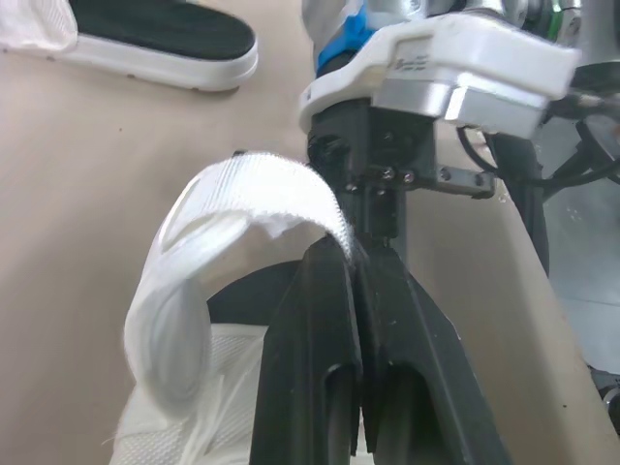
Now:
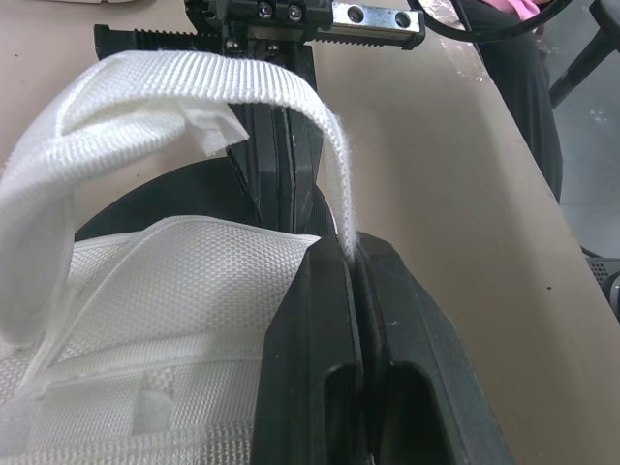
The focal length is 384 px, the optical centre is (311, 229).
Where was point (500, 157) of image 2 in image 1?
[520, 276]
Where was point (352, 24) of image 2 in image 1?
[442, 182]
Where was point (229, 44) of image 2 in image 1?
[349, 186]
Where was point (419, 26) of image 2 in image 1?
[491, 186]
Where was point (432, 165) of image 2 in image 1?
[466, 278]
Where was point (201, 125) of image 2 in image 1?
moved
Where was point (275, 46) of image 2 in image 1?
[382, 192]
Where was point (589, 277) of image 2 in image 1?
[595, 400]
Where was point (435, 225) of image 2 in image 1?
[470, 336]
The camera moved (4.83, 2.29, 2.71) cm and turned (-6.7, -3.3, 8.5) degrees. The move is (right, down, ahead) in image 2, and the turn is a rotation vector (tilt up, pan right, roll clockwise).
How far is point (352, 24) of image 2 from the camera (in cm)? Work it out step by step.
Same point in image 1: (442, 182)
Lens distortion: small
With the camera's turn undone = (442, 182) rotated by (6.7, 3.3, -8.5) degrees = (458, 113)
Disparity in x = 458 - 352 = 106 px
Pixels from centre = 458 - 311 = 147 px
Depth = (focal length × move right - pixels from centre × move ahead) / disparity = (384 × 4.83 - 147 × 2.71) / 106 = (1854.72 - 398.37) / 106 = 1456.35 / 106 = 13.7 cm
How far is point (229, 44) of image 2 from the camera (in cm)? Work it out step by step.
Same point in image 1: (349, 186)
Lens distortion: small
With the camera's turn undone = (349, 186) rotated by (6.7, 3.3, -8.5) degrees = (362, 132)
Disparity in x = 362 - 229 = 133 px
Pixels from centre = 362 - 311 = 51 px
Depth = (focal length × move right - pixels from centre × move ahead) / disparity = (384 × 4.83 - 51 × 2.71) / 133 = (1854.72 - 138.21) / 133 = 1716.51 / 133 = 12.9 cm
